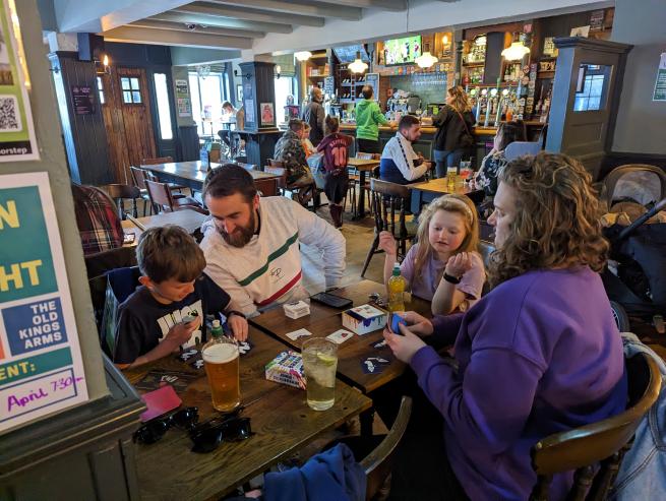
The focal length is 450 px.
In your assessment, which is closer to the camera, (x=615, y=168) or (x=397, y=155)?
(x=615, y=168)

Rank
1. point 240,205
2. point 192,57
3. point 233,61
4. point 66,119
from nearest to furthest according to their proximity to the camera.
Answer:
point 240,205
point 66,119
point 192,57
point 233,61

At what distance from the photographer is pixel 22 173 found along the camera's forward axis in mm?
613

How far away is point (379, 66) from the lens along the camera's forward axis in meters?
9.80

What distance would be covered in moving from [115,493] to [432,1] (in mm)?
5974

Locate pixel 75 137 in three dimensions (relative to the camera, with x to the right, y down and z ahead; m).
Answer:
(-3.81, -1.67, 6.74)

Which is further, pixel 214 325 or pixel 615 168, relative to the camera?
pixel 615 168

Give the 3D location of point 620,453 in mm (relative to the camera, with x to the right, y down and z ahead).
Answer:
(675, 477, 1066)

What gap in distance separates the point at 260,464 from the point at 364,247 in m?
4.18

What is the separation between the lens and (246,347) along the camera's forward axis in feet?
5.08

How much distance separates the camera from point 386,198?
15.9 feet

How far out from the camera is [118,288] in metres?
1.70

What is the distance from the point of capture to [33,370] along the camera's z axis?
66cm

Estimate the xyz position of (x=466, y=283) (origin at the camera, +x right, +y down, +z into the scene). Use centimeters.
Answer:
(54, 13, 185)

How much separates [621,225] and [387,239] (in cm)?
169

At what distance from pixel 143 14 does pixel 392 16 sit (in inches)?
120

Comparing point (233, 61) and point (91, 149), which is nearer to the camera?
point (91, 149)

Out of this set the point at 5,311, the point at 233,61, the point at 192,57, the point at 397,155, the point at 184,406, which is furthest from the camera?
the point at 233,61

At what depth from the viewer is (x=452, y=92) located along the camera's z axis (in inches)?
264

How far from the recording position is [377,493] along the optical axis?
1.00 m

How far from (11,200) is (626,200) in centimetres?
415

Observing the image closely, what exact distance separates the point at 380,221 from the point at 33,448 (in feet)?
12.2

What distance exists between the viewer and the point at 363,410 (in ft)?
4.05
